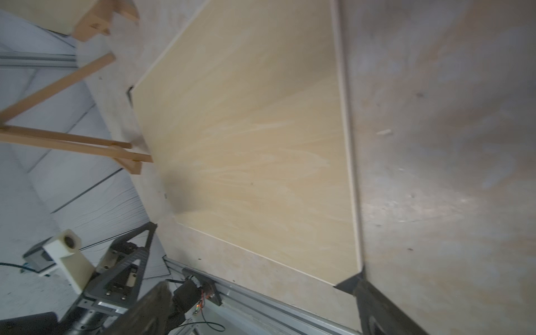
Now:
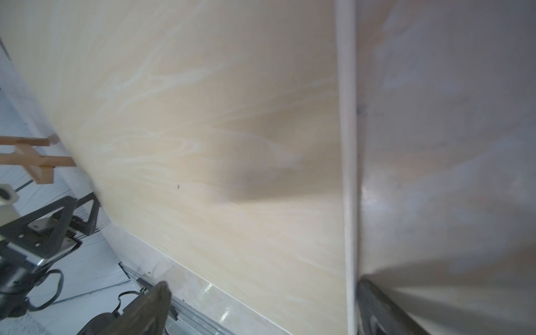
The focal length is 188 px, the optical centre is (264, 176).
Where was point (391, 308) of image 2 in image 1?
on the gripper
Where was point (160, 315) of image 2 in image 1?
on the gripper
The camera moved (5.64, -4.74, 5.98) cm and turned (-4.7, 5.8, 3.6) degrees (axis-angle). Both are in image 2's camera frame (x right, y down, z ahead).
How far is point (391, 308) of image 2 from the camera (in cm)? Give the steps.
In image 1: it moves with the camera, so can't triangulate
Depth by eye ≈ 7.2 cm
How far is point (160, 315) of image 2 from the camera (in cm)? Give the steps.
In image 1: it moves with the camera, so can't triangulate
Depth by eye ≈ 8.3 cm
